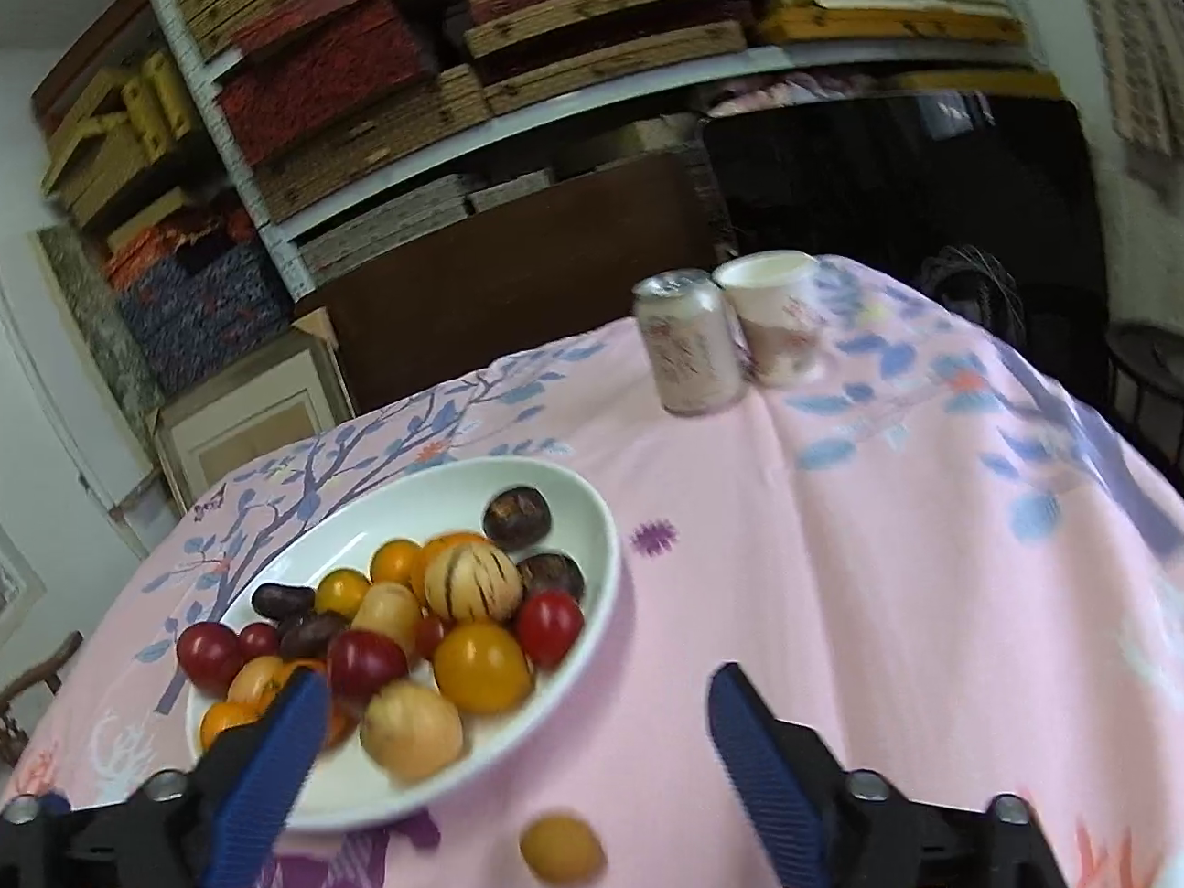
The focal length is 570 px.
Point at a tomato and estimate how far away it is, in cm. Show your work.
Position in the image: (550, 622)
Edges: (524, 650), (575, 600)
Span in the image = √((575 - 524)² + (650 - 600)²) = 71 px
Actual span ≈ 2.9 cm
Distance from the camera = focal length · actual span / span in the image = 570 · 2.9 / 71 = 23.3 cm
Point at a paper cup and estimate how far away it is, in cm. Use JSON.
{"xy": [769, 287], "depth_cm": 31.9}
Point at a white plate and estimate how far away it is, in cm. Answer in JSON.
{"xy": [346, 791], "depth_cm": 22.3}
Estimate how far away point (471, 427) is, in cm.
49.2
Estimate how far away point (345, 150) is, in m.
0.93
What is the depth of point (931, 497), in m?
0.22
